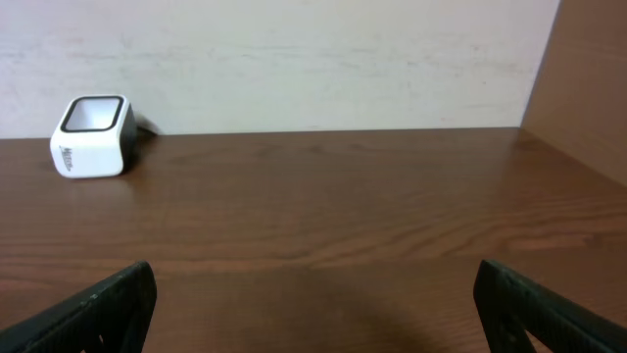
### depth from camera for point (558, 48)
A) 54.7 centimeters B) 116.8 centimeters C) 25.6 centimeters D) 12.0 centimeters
A

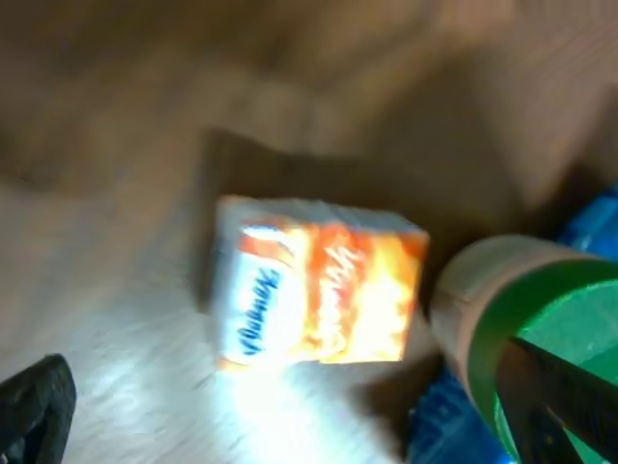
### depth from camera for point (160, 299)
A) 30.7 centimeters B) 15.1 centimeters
B

